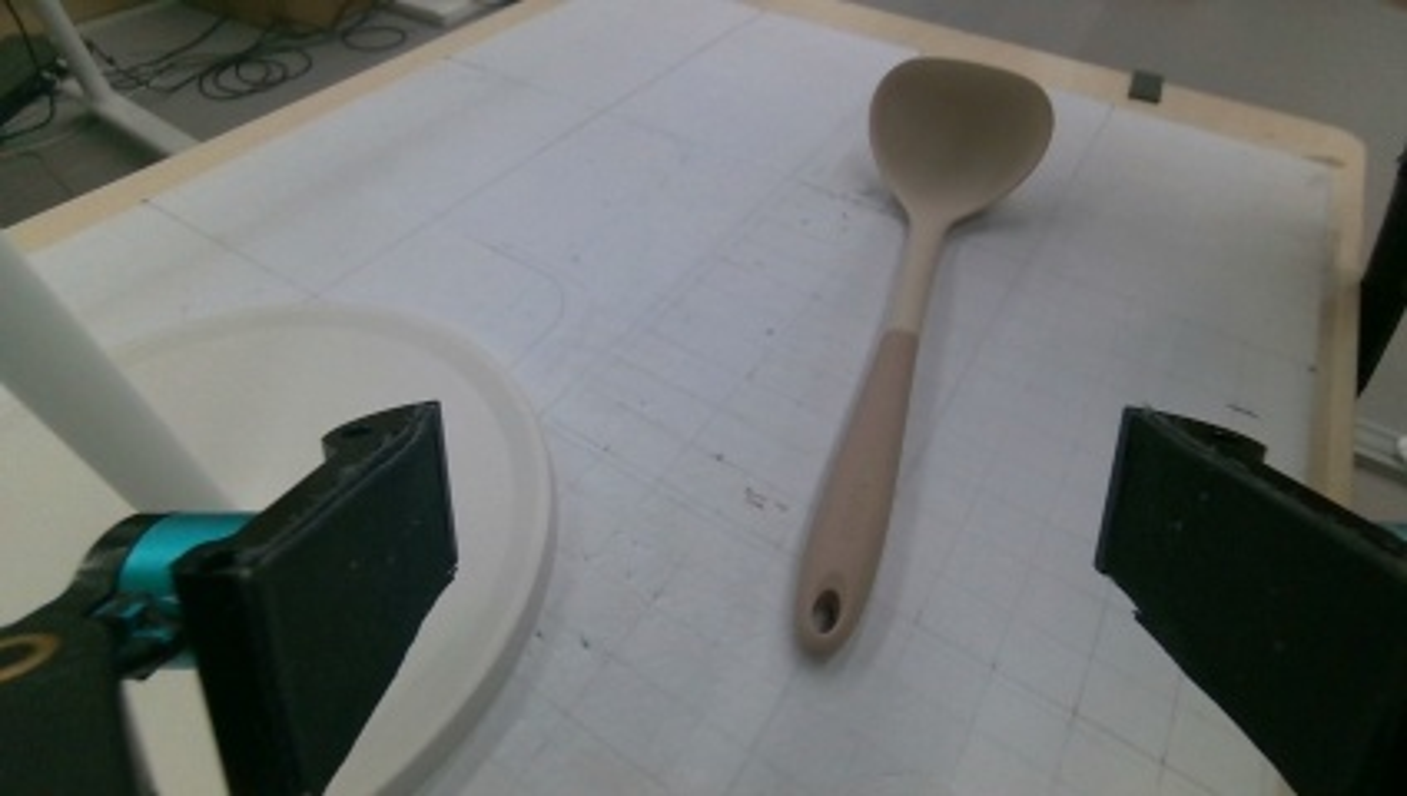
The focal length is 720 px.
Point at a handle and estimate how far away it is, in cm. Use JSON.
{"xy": [847, 522], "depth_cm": 22.3}
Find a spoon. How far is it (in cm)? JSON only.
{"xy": [960, 114], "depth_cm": 35.0}
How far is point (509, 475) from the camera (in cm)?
23.8
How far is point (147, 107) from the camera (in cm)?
165.9
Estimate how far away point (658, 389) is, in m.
0.280
